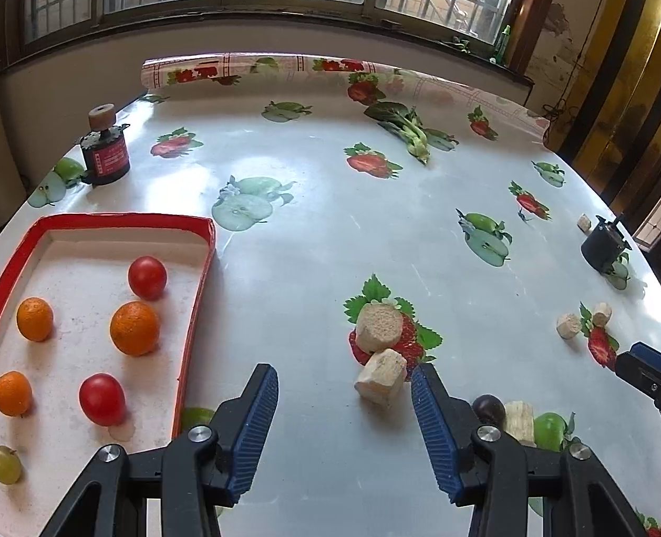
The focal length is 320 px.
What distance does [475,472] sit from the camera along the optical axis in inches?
2.43

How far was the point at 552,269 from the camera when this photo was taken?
0.337m

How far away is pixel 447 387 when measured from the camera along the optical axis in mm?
218

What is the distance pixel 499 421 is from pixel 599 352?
19.9 cm

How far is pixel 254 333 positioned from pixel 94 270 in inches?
6.35

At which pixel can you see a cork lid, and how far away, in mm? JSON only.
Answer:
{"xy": [102, 118], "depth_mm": 266}

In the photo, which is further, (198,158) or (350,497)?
(198,158)

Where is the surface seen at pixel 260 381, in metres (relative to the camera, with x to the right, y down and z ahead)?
(-0.024, 0.038, 0.102)

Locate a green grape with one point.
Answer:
(5, 464)

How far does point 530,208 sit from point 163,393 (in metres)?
0.517

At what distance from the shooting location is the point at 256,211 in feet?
1.026

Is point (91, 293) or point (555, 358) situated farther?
point (555, 358)

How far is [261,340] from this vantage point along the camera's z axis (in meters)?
0.222

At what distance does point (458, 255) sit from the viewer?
0.317 m

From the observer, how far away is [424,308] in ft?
0.867

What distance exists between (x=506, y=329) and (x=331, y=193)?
0.751 feet

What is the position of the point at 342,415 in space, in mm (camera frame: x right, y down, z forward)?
(7, 95, 194)

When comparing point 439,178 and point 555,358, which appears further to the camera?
point 439,178

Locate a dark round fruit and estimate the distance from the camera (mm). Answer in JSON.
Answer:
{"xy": [489, 407], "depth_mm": 187}

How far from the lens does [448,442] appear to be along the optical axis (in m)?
0.071

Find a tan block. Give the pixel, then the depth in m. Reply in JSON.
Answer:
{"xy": [381, 384], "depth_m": 0.186}

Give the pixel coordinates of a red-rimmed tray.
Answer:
(197, 279)
